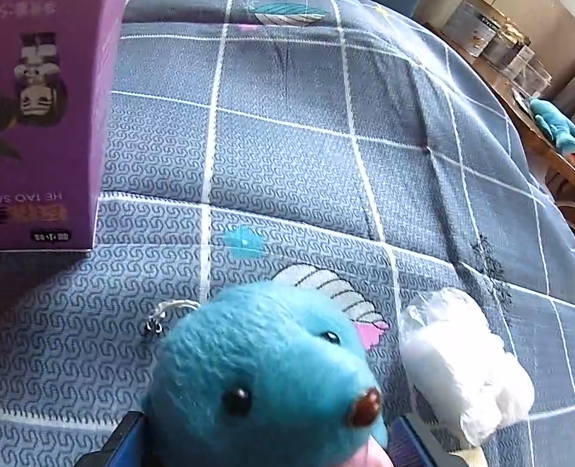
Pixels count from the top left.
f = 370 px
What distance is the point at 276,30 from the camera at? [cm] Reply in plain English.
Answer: Approximately 31.1 centimeters.
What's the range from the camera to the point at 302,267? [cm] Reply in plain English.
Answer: Depth: 18.2 centimeters.
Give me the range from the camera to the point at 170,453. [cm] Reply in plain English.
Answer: The camera is 8.9 centimeters from the point at 170,453.
